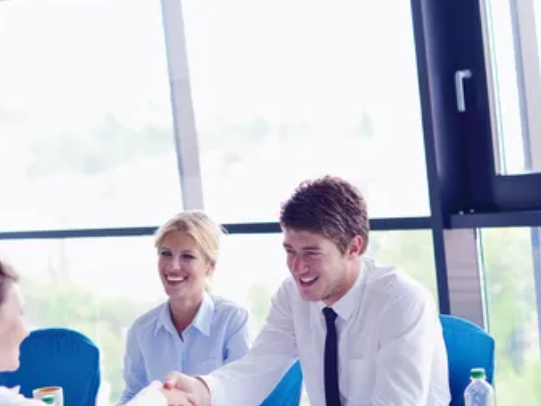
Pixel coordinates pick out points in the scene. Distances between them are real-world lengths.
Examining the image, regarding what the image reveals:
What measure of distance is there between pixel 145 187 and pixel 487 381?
2.68 metres

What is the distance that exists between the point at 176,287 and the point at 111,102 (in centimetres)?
184

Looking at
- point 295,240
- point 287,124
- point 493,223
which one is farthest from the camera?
point 287,124

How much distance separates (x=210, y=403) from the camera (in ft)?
10.5

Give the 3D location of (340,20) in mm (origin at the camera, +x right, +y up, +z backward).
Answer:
(288, 752, -4506)

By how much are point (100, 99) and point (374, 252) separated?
72.8 inches

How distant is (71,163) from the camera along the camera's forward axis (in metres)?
5.80

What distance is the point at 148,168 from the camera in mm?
5379

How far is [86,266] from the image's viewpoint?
579 cm

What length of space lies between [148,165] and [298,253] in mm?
2416

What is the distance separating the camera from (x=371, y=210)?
14.3 ft

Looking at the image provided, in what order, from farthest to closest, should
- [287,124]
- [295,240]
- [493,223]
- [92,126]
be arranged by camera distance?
[92,126] > [287,124] > [493,223] > [295,240]

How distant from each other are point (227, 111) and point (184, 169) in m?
0.37

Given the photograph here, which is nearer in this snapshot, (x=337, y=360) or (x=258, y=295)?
(x=337, y=360)

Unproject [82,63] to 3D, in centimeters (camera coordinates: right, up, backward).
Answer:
(-97, 72, -564)

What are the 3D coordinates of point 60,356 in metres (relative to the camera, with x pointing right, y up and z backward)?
(-0.79, -0.58, -4.03)

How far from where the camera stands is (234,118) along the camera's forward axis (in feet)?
16.3

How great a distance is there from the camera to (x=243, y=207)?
16.3 ft

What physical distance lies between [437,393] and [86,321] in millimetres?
3237

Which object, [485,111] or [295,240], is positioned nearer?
[295,240]

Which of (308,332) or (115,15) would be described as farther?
(115,15)

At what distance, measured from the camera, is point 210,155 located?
200 inches

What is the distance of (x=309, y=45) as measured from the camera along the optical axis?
15.2 feet
